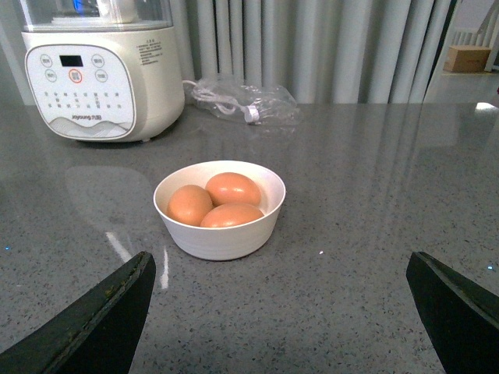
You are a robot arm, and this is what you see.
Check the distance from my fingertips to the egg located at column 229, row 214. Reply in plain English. Looks like 155 mm.
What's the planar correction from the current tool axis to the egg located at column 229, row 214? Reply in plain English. The alignment correction needed for the egg located at column 229, row 214 in the tool frame is 25 mm to the left and 74 mm down.
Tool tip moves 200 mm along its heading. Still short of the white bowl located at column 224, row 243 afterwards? no
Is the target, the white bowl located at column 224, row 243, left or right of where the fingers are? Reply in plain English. Left for the white bowl located at column 224, row 243.
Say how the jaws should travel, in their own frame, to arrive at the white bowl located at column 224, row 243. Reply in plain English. You'd move 29 mm to the left, 89 mm down and 116 mm forward.
